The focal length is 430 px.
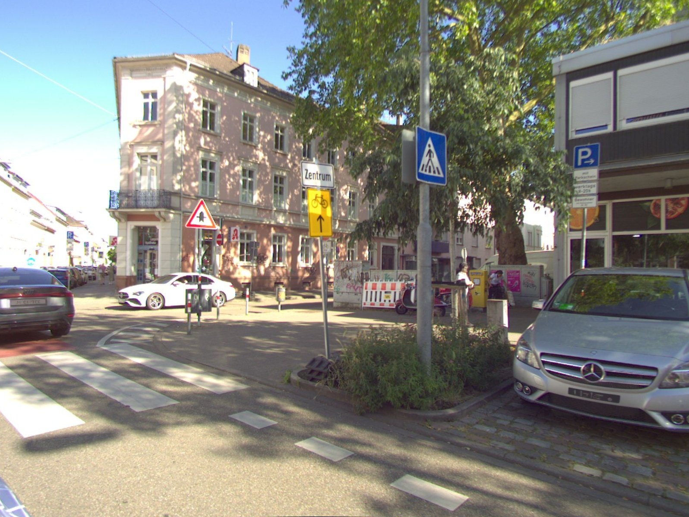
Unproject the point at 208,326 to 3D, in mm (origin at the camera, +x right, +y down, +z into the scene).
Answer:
(-3777, 1836, 11710)

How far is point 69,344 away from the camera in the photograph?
27.8 feet

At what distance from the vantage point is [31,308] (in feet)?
24.3

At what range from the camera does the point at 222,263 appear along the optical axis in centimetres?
2415

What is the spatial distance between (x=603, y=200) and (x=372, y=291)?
8757mm

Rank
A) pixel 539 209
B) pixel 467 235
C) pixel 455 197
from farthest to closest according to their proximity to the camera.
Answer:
pixel 467 235, pixel 539 209, pixel 455 197

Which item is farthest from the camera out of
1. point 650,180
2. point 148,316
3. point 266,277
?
point 266,277

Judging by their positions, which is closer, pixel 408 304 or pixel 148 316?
pixel 408 304

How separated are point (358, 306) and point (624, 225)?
334 inches

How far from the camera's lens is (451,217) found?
747cm

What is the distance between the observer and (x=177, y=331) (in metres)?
10.8

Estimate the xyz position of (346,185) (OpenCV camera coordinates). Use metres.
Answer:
(0.15, -5.41, 32.78)

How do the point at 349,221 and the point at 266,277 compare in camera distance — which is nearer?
the point at 266,277

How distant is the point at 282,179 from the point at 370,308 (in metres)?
14.8

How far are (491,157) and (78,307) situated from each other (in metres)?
8.25

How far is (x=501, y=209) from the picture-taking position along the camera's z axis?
713 cm

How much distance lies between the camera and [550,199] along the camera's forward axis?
7211mm

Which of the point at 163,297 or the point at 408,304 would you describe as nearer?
the point at 408,304

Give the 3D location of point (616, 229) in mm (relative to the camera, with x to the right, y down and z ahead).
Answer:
(7010, -733, 11501)

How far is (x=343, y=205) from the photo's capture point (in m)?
32.5

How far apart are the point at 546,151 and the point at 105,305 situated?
19.2 meters

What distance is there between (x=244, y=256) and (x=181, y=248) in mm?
8035

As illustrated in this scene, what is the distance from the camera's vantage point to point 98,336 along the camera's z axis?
968 cm
